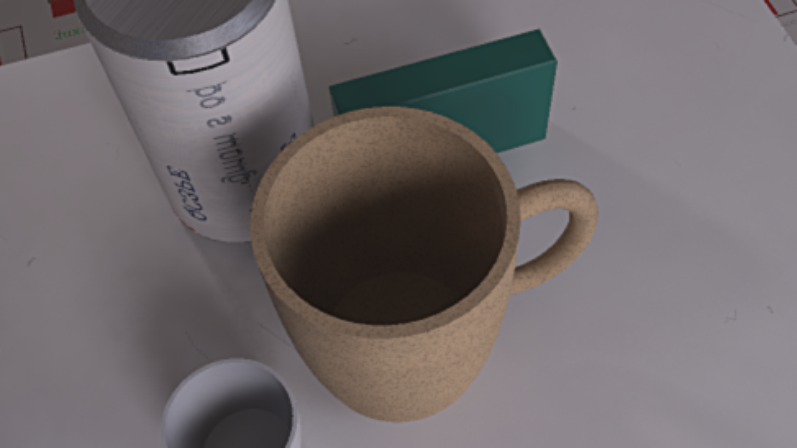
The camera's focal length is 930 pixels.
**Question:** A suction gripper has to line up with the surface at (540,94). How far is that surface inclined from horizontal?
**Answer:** Around 90°

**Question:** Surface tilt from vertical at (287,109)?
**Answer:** Around 0°

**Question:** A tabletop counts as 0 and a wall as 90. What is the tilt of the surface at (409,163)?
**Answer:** Around 89°

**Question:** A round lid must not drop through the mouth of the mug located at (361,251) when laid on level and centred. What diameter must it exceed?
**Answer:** Around 0.073 m

